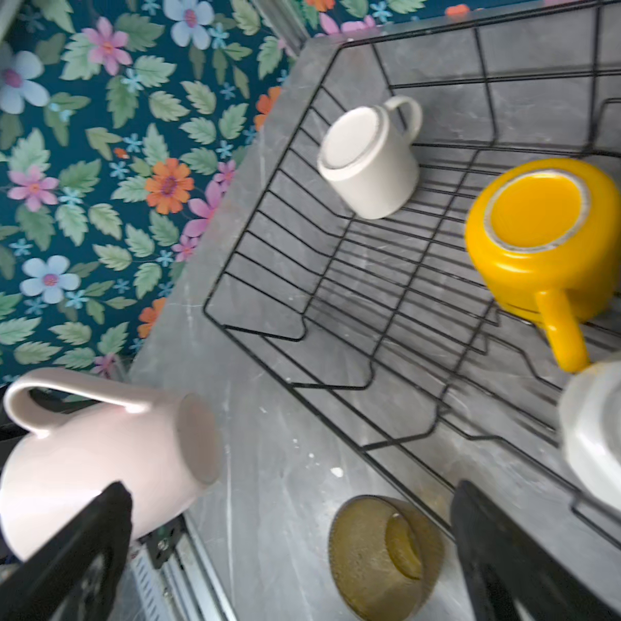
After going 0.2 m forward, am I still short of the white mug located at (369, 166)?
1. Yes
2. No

1

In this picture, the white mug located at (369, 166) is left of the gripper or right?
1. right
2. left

1

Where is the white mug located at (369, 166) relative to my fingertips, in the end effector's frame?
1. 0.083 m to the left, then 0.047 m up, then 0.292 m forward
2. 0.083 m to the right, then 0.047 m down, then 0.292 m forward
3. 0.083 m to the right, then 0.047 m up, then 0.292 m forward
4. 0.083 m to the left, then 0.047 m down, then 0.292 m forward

3

